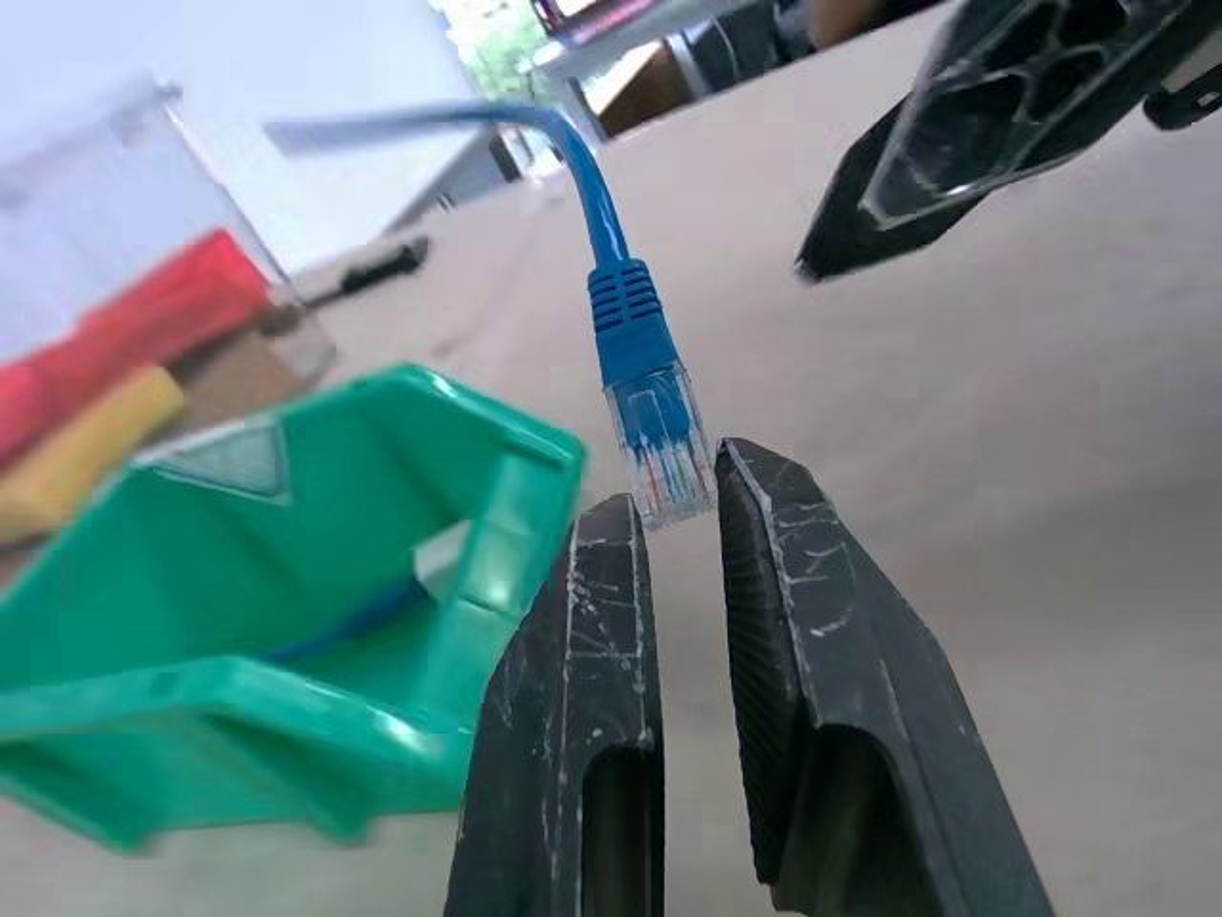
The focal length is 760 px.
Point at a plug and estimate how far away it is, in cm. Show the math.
Position in the image: (646, 386)
Edges: (609, 403), (688, 380)
Apparent size = √((688 − 609)² + (403 − 380)²) = 82 px
Real size ≈ 1.2 cm
Distance from the camera = focal length × real size ÷ apparent size = 760 × 1.2 ÷ 82 = 11.1 cm
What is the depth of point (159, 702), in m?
0.17
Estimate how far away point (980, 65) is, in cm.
9.5
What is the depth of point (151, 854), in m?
0.23
